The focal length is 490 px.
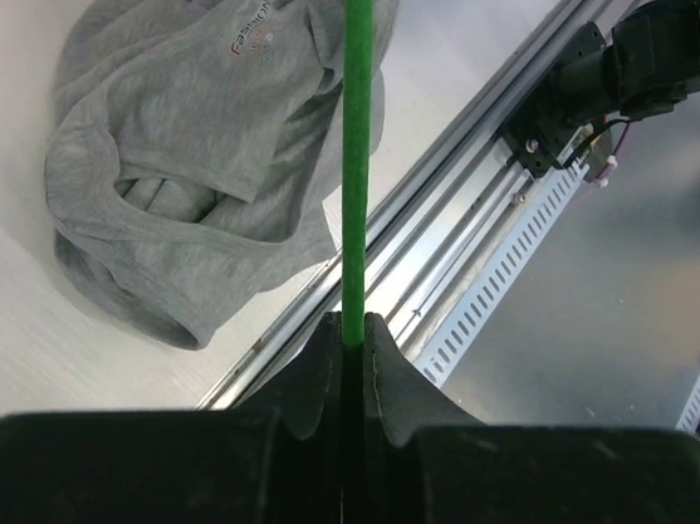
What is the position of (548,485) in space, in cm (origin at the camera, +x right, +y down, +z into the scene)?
(1.3, 1.4, 3.1)

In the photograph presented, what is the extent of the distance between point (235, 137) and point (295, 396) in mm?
219

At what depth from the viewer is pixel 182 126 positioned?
0.273 m

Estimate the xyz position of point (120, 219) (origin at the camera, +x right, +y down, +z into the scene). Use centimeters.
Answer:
(-11.8, -2.2, 25.1)

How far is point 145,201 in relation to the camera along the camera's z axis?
0.887 ft

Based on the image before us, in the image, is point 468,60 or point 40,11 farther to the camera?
point 468,60

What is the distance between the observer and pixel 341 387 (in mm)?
92

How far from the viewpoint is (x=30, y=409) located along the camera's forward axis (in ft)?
0.941

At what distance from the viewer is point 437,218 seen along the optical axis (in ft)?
1.448

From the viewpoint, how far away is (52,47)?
0.293 metres

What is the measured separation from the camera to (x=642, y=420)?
59.6 cm

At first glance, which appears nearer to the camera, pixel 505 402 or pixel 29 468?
pixel 29 468

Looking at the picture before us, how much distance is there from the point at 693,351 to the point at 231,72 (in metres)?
0.688

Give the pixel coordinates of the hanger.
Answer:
(356, 147)

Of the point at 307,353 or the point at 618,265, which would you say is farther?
the point at 618,265

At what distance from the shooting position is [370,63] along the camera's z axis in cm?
10.3

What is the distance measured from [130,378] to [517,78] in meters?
0.444

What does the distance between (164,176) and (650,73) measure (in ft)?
1.263
